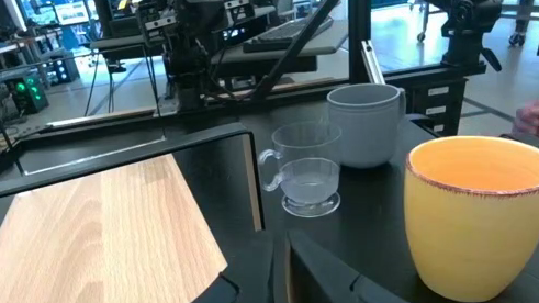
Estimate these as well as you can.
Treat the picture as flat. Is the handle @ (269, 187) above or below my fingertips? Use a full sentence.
The handle @ (269, 187) appears above the fingertips in the picture.
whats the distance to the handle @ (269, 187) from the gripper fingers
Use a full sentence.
The handle @ (269, 187) lies roughly 28.2 centimeters from the fingertips.
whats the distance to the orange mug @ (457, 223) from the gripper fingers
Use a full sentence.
The orange mug @ (457, 223) lies roughly 17.0 centimeters from the fingertips.
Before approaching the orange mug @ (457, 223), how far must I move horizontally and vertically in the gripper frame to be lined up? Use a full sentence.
Aligning the claw with the orange mug @ (457, 223) in the tool frame takes 12.4 centimeters right and 4.4 centimeters down.
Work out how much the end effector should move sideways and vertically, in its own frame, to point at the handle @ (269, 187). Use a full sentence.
The sideways and vertical offset from the gripper's axis to the handle @ (269, 187) is 1.4 centimeters right and 7.8 centimeters down.
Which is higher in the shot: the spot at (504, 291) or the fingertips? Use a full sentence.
The fingertips are higher in the shot.
